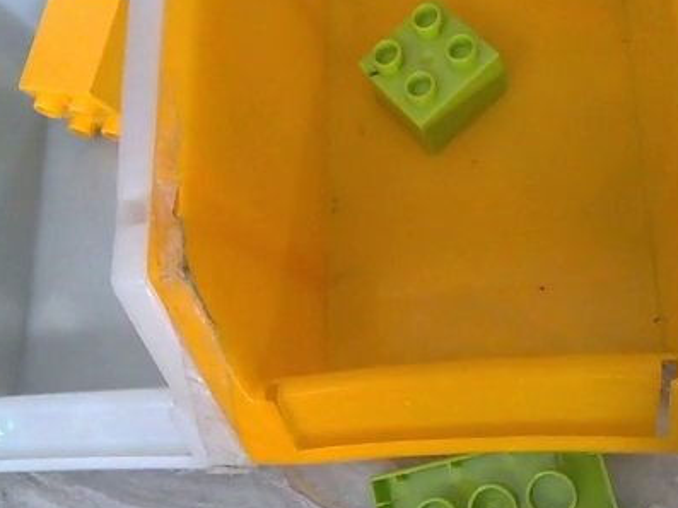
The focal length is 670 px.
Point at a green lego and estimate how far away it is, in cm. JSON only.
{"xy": [434, 70], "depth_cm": 19.8}
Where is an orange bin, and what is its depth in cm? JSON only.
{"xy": [537, 284], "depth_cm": 19.6}
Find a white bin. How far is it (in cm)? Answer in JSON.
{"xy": [2, 360], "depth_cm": 23.5}
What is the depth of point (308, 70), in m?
0.212
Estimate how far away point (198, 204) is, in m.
0.148
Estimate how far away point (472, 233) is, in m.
0.204
